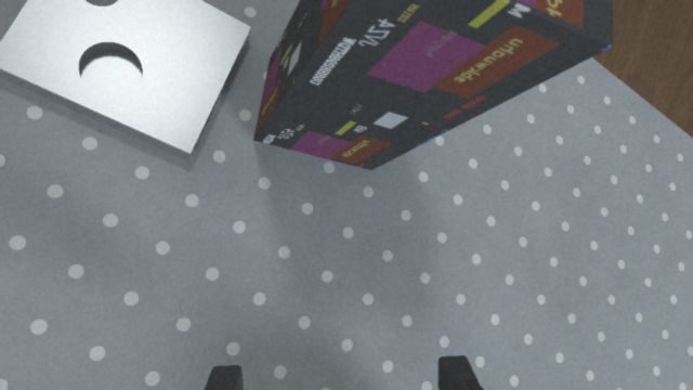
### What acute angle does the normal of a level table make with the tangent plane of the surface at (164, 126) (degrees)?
90 deg

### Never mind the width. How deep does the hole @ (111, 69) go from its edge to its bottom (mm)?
7 mm

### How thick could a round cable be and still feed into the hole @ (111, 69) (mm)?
22 mm

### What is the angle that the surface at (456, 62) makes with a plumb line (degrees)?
0 deg

